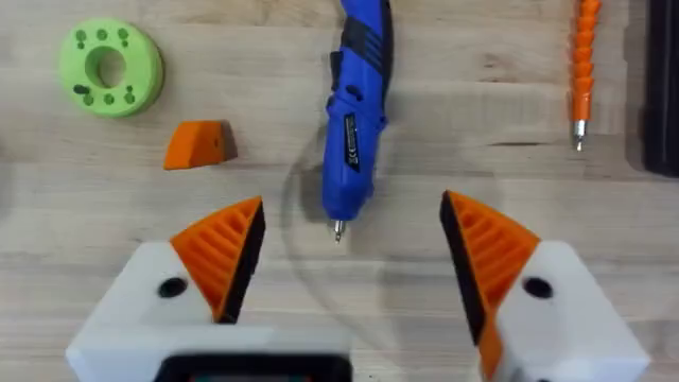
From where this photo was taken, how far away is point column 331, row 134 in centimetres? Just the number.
34.0
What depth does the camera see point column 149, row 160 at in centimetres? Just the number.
38.2
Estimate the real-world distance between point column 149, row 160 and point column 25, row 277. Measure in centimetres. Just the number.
18.0
